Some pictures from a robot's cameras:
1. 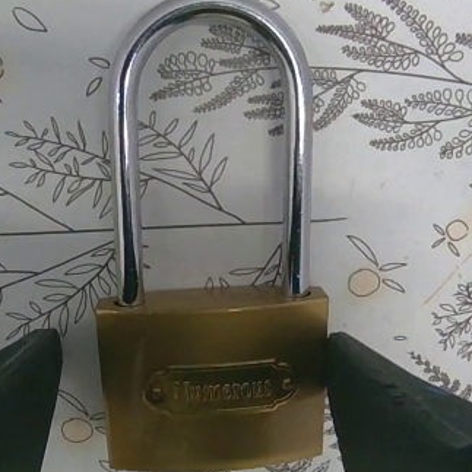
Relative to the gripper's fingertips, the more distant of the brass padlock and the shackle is the shackle.
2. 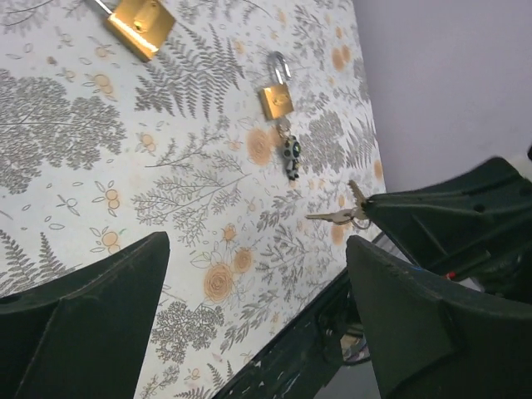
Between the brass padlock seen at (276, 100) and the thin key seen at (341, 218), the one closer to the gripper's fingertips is the thin key.
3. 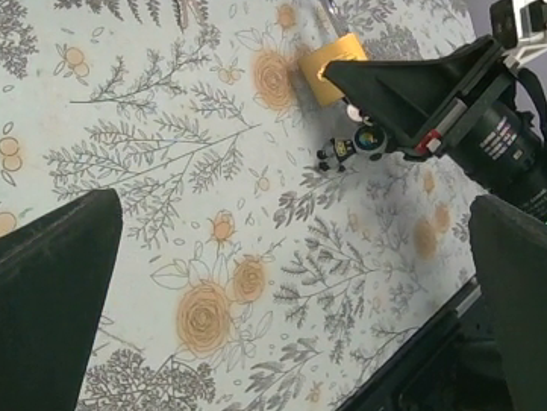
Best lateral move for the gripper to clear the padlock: left.
